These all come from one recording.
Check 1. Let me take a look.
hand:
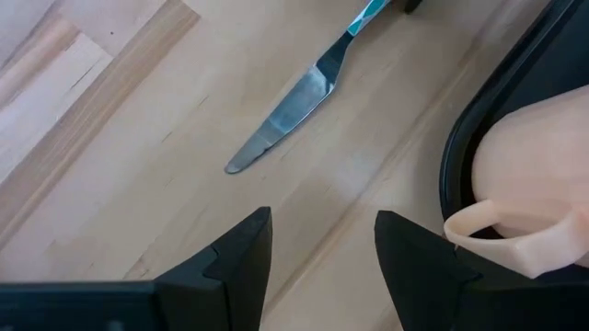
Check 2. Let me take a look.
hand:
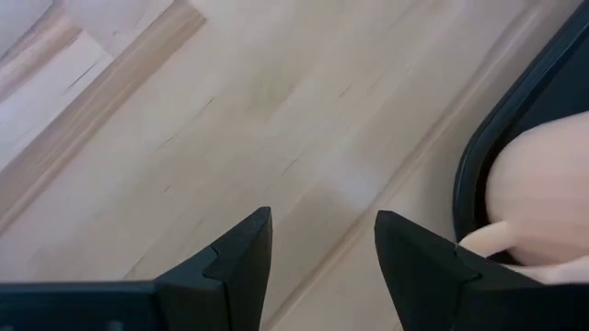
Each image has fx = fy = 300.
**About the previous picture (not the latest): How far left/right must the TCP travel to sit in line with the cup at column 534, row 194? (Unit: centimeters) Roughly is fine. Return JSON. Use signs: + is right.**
{"right_cm": 9}

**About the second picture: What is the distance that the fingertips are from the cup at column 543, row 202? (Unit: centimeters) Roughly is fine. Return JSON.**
{"answer_cm": 10}

